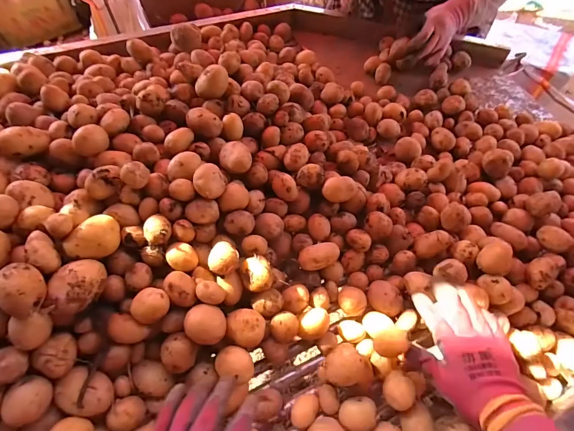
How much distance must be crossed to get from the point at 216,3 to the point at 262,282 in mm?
990

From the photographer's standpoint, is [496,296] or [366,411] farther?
[496,296]

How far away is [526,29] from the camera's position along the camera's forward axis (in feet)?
4.12

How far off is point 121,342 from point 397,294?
37.8cm

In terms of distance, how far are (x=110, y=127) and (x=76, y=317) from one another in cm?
27.8

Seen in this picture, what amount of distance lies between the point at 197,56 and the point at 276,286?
1.586 feet

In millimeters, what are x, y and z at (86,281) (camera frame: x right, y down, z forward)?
(-229, 75, 376)

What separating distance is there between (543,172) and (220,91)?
24.11 inches

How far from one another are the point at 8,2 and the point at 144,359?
6.639 ft

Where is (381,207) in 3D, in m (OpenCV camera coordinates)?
(0.155, -0.013, 0.540)

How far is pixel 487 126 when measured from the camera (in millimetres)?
698

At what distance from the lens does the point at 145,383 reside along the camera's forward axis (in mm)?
414

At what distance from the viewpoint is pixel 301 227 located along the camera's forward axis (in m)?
0.52

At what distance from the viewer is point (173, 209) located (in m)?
0.45

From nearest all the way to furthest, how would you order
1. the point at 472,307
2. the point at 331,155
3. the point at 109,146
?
the point at 472,307 → the point at 109,146 → the point at 331,155

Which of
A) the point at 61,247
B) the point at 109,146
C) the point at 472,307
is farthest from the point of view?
the point at 109,146

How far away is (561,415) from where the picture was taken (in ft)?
1.36

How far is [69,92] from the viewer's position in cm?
59.2

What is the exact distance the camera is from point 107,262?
1.407 feet

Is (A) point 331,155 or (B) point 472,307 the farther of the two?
(A) point 331,155

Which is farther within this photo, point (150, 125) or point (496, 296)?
point (150, 125)

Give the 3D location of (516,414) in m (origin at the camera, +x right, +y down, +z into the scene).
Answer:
(0.236, 0.204, 0.339)

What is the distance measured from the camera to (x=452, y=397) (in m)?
0.38
